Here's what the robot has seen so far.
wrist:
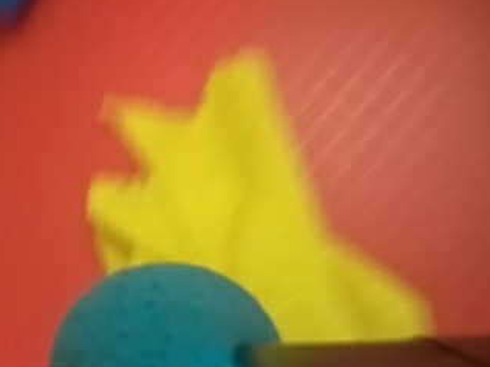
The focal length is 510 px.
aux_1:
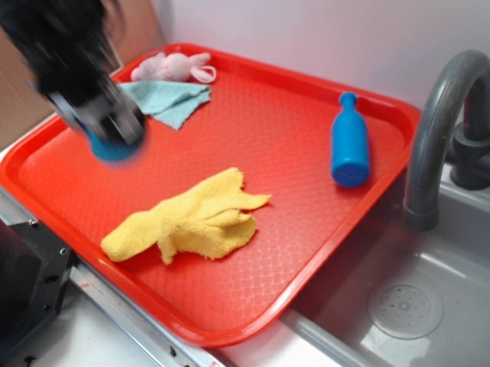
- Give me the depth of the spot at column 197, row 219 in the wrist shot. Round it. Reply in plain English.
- The depth is 7in.
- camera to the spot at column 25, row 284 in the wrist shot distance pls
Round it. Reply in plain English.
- The depth is 8in.
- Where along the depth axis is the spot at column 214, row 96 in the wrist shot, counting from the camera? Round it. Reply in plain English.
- Its depth is about 8in.
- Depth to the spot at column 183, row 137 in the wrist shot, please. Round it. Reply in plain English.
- The spot at column 183, row 137 in the wrist shot sits about 8in away.
